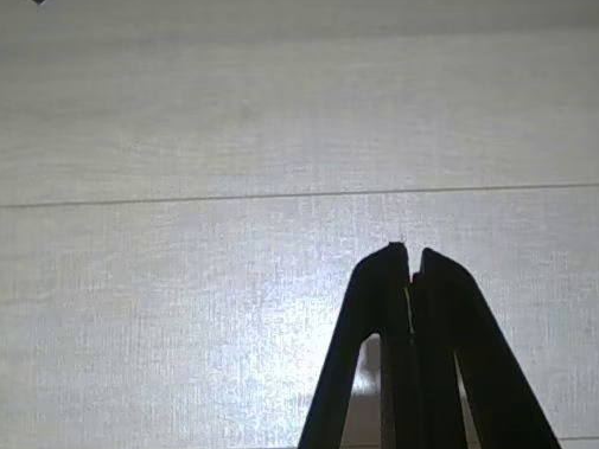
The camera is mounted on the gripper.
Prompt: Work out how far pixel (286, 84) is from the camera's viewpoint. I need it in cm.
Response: Around 62.9 cm

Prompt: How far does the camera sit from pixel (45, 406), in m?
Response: Around 0.599 m

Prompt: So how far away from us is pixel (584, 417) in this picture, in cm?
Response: Around 56.5 cm

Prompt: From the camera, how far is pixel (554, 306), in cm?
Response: Around 58.3 cm

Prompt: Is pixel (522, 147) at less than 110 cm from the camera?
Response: Yes

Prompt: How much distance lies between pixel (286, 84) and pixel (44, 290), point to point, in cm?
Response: Around 25.1 cm

